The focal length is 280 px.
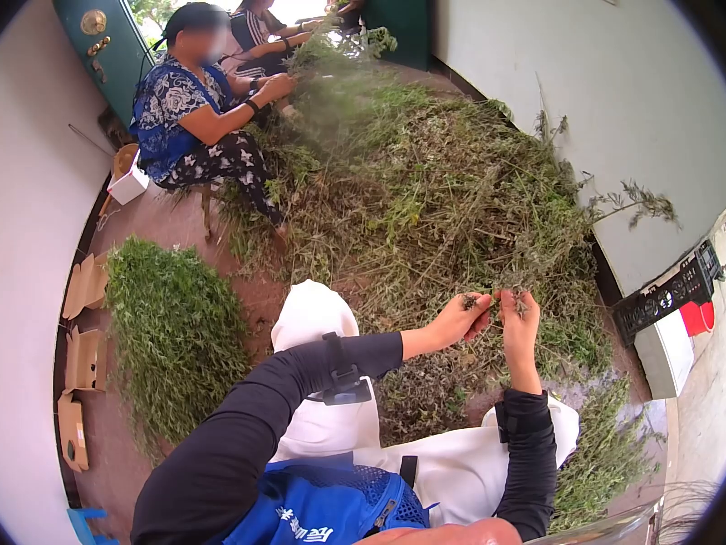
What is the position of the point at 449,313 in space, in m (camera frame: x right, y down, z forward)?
(0.125, 0.058, 0.387)

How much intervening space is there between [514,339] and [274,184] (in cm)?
85.6

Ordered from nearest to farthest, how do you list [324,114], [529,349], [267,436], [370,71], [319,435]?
[267,436] < [529,349] < [319,435] < [324,114] < [370,71]

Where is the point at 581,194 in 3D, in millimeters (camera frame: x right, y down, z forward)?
(916, -330, 860)

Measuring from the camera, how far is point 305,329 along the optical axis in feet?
1.334

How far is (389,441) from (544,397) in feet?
1.744

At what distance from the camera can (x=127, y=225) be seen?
1.438 metres

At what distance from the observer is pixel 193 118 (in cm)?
68.6

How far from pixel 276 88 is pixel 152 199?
1.330 meters

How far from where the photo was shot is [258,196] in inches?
35.63

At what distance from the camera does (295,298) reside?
1.484ft

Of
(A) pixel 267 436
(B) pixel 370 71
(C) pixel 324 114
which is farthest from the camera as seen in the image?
(B) pixel 370 71

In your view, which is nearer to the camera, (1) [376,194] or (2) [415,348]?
(2) [415,348]

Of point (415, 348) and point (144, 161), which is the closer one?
point (415, 348)

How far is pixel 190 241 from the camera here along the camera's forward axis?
1.214 m

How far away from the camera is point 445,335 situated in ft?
1.224

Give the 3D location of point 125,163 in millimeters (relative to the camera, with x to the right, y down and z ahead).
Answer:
(-1810, -866, 1427)

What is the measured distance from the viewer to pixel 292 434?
0.382 m

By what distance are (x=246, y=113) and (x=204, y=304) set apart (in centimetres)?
70.9

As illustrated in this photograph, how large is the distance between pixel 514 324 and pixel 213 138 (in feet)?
3.171

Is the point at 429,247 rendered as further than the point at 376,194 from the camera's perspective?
No

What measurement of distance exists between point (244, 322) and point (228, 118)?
0.736 metres

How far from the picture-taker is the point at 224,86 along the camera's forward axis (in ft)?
2.849
